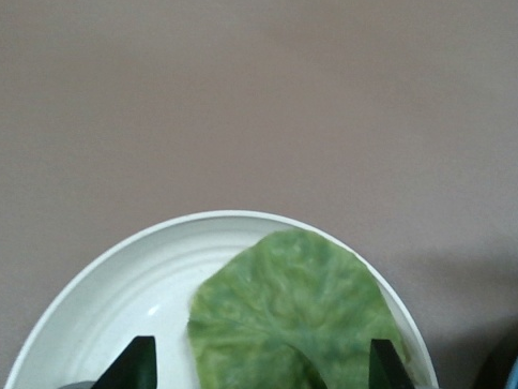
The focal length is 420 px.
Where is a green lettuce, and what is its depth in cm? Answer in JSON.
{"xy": [284, 322], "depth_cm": 21.3}
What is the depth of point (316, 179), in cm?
26.2
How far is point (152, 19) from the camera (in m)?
0.289
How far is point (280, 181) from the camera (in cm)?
25.8
